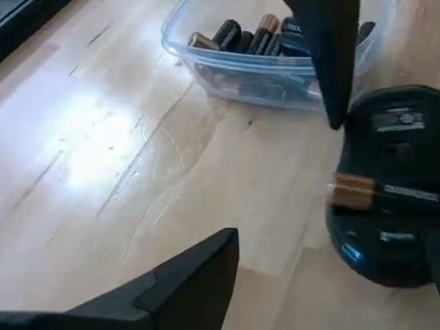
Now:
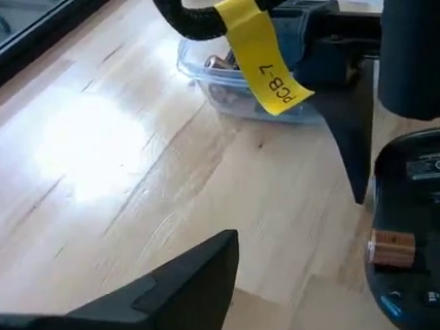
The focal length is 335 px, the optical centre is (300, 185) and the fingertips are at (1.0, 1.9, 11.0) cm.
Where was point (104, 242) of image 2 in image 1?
[97, 225]
